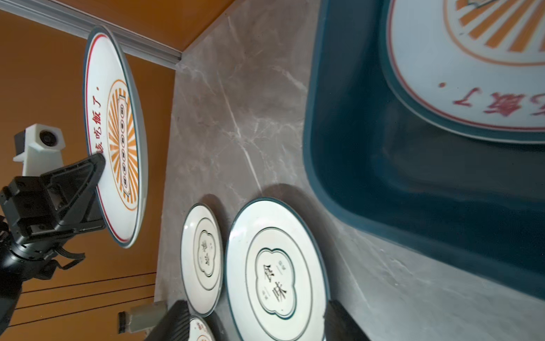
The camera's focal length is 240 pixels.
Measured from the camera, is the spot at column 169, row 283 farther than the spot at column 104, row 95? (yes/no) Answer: yes
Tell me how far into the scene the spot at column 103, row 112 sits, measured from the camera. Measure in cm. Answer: The camera sees the spot at column 103, row 112 at a depth of 23.3 centimeters.
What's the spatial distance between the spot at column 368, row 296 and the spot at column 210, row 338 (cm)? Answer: Measured in 3D, the distance from the spot at column 368, row 296 to the spot at column 210, row 338 is 29.0 centimeters.
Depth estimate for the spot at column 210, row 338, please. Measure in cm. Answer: From the viewpoint of this photo, the spot at column 210, row 338 is 36.5 centimeters away.
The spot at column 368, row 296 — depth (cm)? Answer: The depth of the spot at column 368, row 296 is 19.8 centimeters.
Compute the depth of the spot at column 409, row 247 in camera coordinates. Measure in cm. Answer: The estimated depth of the spot at column 409, row 247 from the camera is 11.2 centimeters.
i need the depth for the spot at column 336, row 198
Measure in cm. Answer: The spot at column 336, row 198 lies at roughly 14.6 centimeters from the camera.
